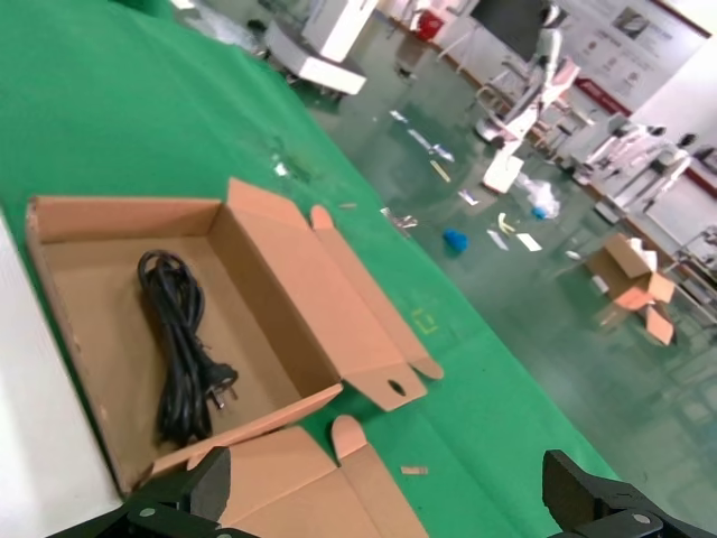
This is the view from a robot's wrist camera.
Q: Depth of the point at 188,319 from the viewer?
A: 15.0 in
Q: Straight-line distance, the point at 188,319 to the point at 17,475?
A: 6.1 in
Q: Judge whether the point at 361,307 lies more than 10 in away from the camera.
A: Yes
Q: the camera and the point at 340,31 more than 200 in apart?
A: No
Q: Q: distance between the point at 380,210 and the point at 540,318?
A: 96.2 in
